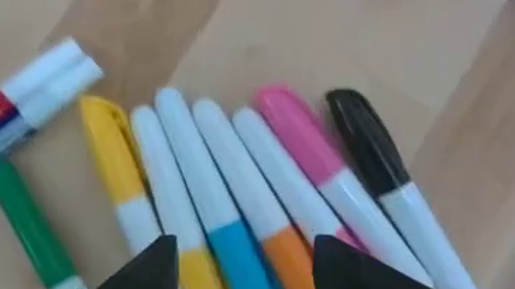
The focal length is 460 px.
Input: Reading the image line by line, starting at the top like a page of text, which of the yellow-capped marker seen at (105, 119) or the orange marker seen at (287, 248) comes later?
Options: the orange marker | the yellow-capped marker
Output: the orange marker
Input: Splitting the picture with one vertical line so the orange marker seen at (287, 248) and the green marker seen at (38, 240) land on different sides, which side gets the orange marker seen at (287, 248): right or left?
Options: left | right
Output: right
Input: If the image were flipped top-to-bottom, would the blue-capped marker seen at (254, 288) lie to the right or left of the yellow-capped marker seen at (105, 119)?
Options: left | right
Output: right
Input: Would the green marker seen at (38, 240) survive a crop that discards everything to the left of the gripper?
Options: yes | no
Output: no
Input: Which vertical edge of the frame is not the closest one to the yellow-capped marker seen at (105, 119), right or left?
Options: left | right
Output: right
